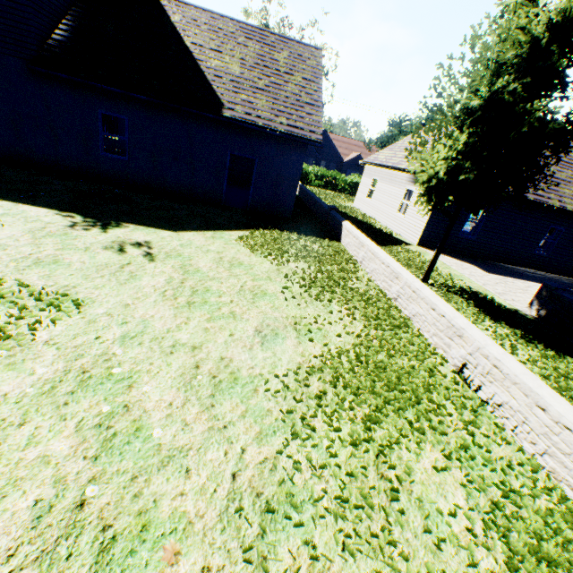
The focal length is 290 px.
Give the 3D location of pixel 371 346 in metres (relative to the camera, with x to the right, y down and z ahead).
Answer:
(1.54, 1.10, 5.21)

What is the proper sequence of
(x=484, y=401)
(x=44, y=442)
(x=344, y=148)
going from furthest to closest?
(x=344, y=148) → (x=484, y=401) → (x=44, y=442)

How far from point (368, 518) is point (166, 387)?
254 centimetres

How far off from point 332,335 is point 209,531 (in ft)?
11.7

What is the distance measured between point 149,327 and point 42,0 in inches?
522

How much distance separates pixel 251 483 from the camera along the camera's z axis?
2715mm

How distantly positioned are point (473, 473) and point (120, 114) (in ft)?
47.2

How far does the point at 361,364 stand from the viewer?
15.2 feet

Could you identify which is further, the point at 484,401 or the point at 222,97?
the point at 222,97

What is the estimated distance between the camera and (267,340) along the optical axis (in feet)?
15.6

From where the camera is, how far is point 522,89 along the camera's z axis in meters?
6.80

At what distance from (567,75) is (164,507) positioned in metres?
9.98

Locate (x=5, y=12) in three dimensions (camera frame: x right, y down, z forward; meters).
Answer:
(-9.16, -8.93, 9.35)

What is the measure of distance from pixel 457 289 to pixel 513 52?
20.5 feet

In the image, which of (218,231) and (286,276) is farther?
(218,231)

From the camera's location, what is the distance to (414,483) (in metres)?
3.11

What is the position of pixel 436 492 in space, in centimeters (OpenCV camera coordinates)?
(161, 221, 307)

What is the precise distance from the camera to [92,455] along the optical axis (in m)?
2.62

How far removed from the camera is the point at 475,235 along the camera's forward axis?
49.6 ft

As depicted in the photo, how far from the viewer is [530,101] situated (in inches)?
261

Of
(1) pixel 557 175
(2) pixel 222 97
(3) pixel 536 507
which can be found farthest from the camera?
(1) pixel 557 175

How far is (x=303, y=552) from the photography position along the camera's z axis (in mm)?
2338

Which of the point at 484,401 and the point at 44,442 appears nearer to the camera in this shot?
the point at 44,442
